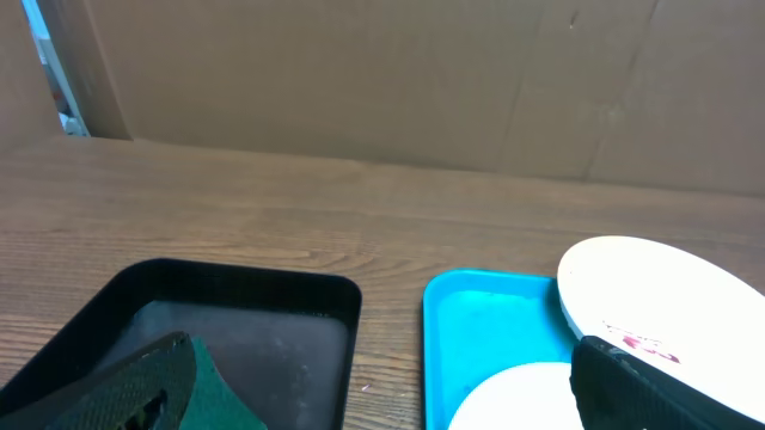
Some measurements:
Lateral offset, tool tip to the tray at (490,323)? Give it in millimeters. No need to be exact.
92 mm to the right
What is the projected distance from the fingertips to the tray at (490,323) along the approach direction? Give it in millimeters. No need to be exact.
187 mm
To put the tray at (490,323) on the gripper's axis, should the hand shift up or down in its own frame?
down
